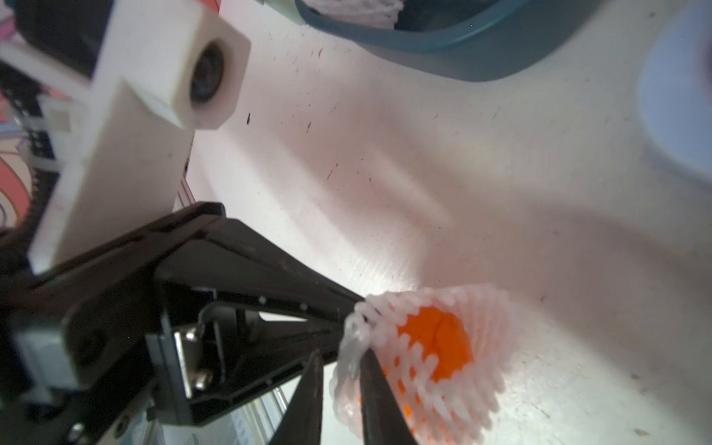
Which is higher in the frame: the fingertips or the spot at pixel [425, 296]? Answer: the spot at pixel [425, 296]
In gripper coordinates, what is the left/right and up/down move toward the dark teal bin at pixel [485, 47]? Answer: right by 2.1 inches, then up by 4.0 inches
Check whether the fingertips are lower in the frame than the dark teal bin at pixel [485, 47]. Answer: yes
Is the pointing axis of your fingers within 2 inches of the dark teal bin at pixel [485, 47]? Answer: no
